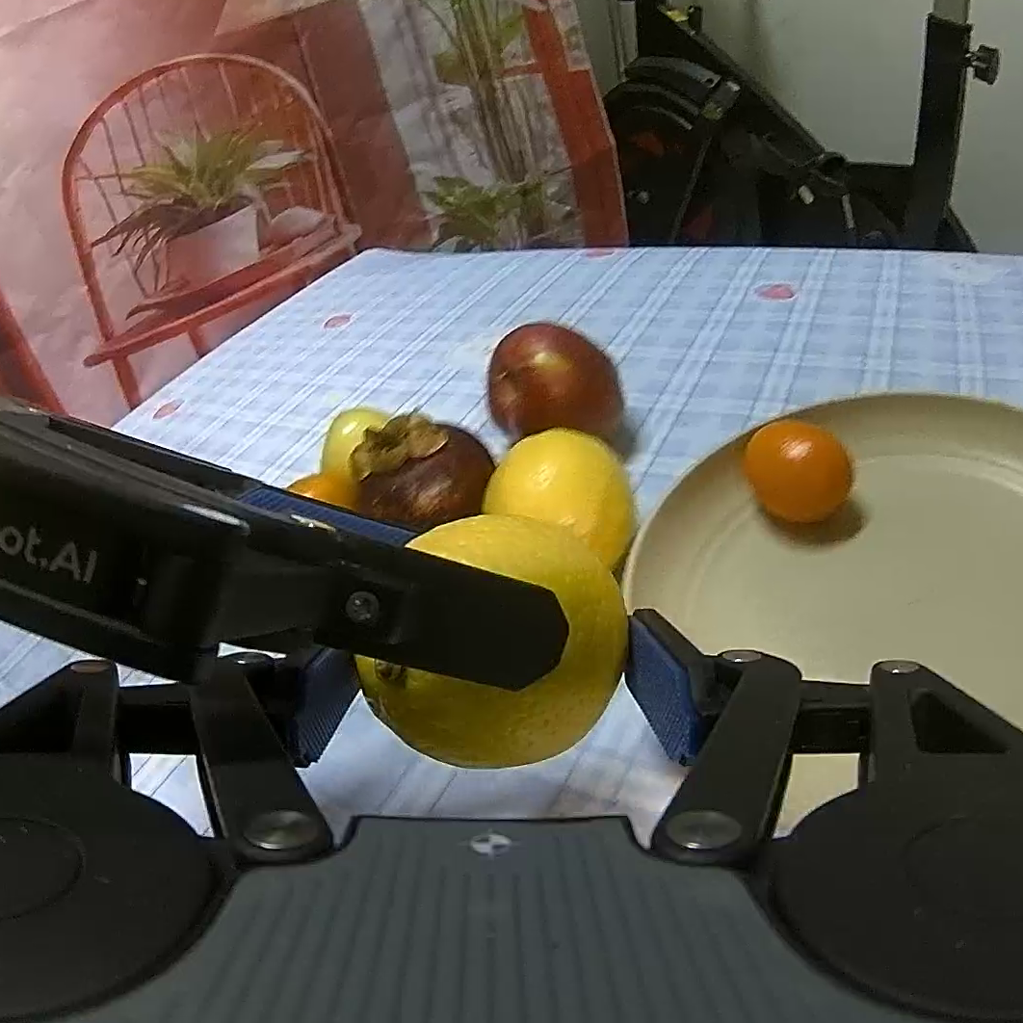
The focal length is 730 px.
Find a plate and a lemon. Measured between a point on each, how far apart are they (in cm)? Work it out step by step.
Plate: pixel (990, 547), depth ≈ 20.2 cm
Lemon: pixel (563, 477), depth ≈ 23.7 cm
Gap across the image ≈ 14.6 cm
Depth gap = 23.7 - 20.2 = 3.5 cm
Straight-line distance = √(gap across the image² + depth gap²) = √(14.6² + 3.5²) = 15.0 cm
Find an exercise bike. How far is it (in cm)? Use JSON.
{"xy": [718, 164], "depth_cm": 110.5}
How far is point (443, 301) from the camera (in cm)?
53.7
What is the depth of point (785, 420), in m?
0.248
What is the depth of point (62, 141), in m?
0.756
